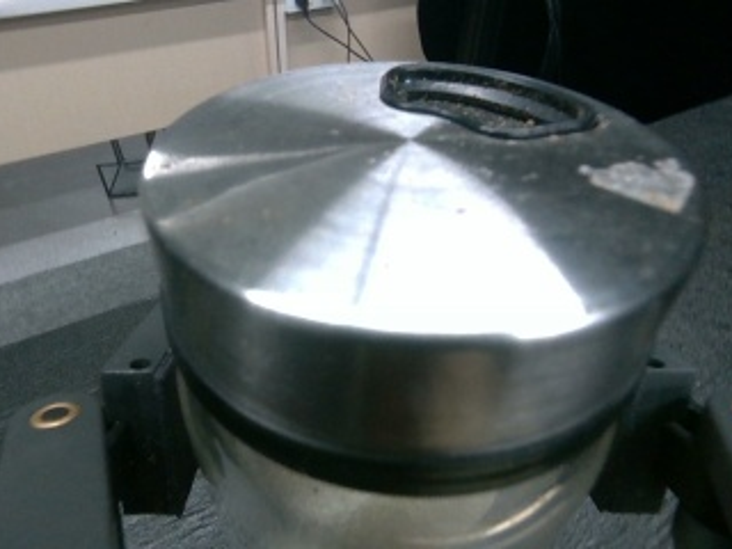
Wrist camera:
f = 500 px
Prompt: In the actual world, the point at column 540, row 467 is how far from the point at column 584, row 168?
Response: 3.9 cm

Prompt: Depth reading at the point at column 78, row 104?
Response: 131.4 cm

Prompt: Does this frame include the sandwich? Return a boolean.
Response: false

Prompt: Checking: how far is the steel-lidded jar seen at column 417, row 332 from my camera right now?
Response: 4.8 cm

